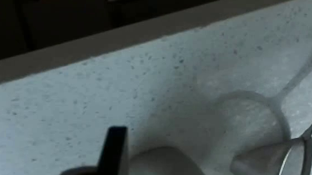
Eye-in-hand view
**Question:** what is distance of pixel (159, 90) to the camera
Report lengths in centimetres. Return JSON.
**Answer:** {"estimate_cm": 33.4}

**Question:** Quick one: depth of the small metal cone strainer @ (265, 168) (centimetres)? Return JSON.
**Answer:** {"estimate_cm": 39.6}

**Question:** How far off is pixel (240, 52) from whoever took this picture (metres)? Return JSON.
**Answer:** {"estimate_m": 0.347}

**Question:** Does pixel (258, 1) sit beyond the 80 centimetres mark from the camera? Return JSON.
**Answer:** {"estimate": false}

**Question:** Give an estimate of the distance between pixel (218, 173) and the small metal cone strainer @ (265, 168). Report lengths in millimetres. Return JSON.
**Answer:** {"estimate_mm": 48}

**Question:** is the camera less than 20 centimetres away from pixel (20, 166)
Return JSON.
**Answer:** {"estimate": false}

